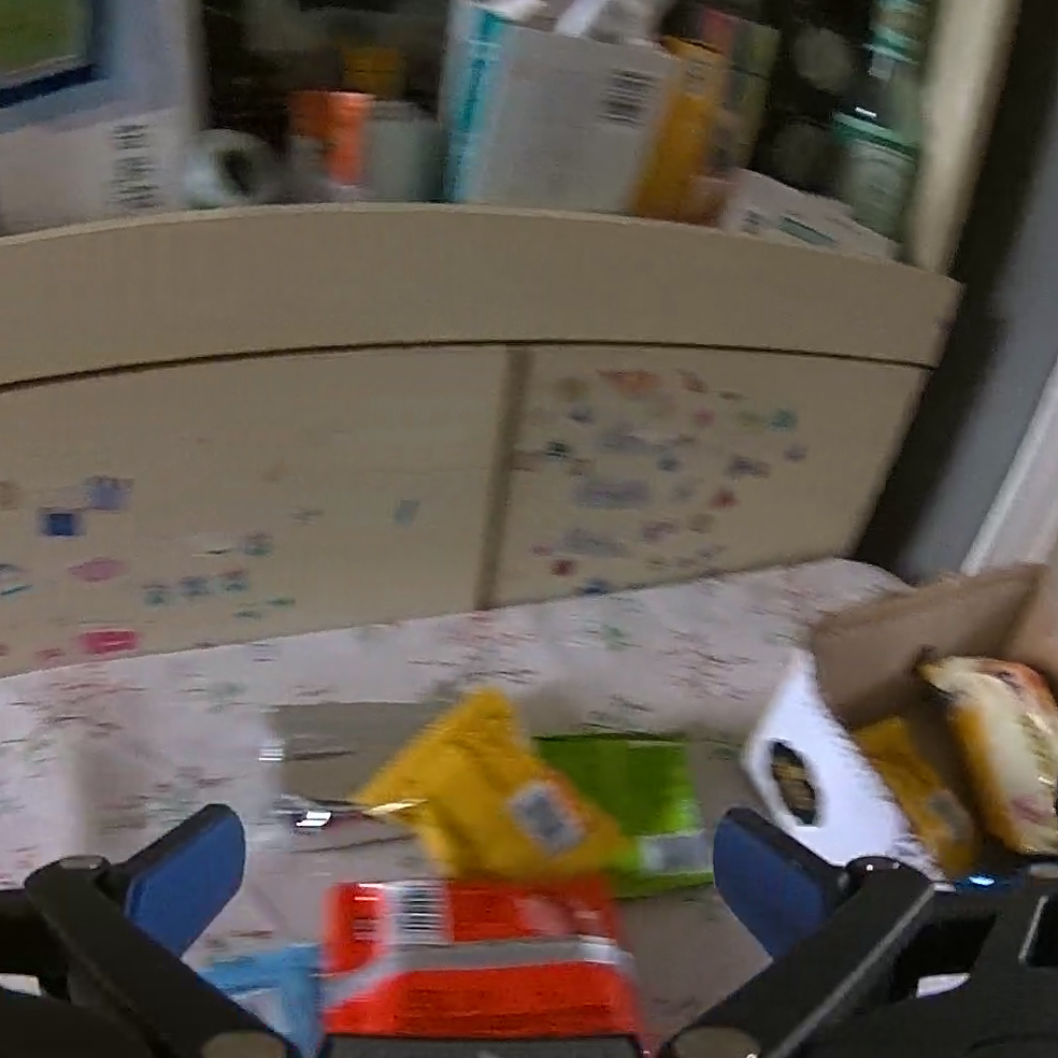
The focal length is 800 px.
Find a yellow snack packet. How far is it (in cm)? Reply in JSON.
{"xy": [491, 810], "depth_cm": 27.3}
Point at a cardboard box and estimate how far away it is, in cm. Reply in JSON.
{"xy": [868, 649], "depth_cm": 30.8}
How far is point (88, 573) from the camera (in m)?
0.32
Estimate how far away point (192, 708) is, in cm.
34.2
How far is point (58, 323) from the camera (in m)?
0.25
